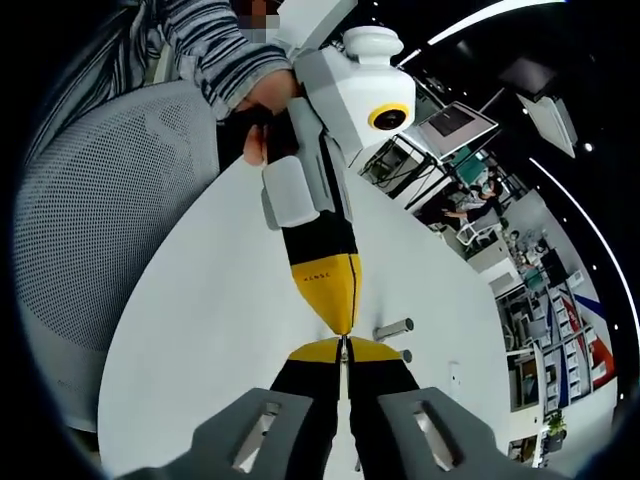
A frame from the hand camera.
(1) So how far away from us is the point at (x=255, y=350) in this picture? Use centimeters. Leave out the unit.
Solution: 20.0
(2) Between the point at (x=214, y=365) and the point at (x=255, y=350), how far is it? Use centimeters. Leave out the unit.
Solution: 5.1
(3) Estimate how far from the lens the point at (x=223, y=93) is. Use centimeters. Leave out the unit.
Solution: 10.7
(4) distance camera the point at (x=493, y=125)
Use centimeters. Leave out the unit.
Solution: 42.1
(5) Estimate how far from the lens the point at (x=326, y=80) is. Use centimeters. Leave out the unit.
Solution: 8.6
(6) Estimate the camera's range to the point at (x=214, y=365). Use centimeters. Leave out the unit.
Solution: 16.5
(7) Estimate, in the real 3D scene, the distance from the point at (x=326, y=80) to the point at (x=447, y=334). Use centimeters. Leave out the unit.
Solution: 52.3
